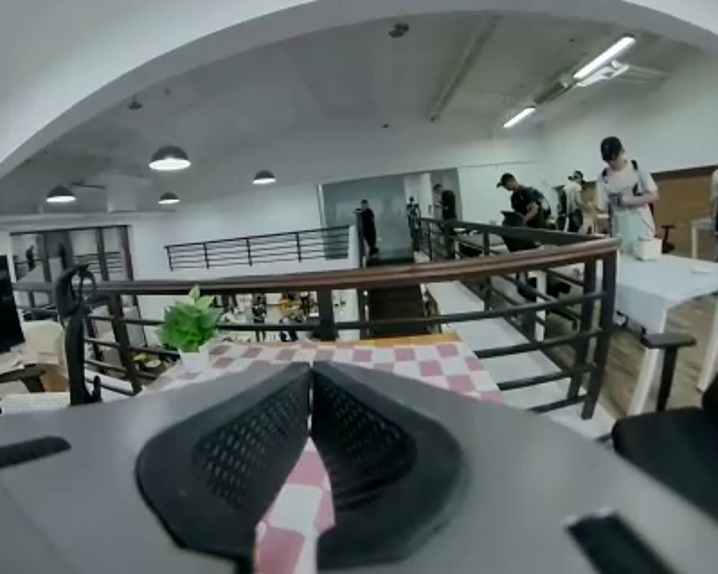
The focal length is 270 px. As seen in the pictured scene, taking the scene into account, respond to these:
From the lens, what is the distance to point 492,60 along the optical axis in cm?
299.6

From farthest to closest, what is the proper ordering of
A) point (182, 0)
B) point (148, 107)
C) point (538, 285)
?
1. point (148, 107)
2. point (538, 285)
3. point (182, 0)

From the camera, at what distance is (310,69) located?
9.682 ft

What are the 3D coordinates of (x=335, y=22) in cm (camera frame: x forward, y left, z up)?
(88.1, 5.8, 119.7)

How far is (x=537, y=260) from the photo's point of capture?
1.030m

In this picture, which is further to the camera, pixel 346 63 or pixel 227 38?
pixel 346 63

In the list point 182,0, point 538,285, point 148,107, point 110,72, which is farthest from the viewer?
point 148,107

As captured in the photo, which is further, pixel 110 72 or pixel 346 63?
pixel 346 63

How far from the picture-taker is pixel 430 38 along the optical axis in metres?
2.590

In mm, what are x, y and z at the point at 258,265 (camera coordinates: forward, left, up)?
(6601, 2561, 506)

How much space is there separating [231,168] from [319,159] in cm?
213.2

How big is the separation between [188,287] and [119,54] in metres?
1.419

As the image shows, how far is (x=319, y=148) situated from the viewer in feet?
17.558

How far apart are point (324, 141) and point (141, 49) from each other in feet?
16.227

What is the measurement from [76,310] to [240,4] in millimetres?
1452

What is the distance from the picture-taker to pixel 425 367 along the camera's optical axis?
81.6 cm

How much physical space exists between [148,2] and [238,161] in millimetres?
5110

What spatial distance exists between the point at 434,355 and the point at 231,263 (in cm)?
679.1

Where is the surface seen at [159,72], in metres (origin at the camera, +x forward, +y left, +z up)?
(0.910, 1.047, 1.121)

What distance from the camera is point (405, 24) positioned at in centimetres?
171.9

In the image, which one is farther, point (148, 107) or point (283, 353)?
point (148, 107)

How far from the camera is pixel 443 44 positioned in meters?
2.722

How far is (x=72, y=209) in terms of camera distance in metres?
3.321
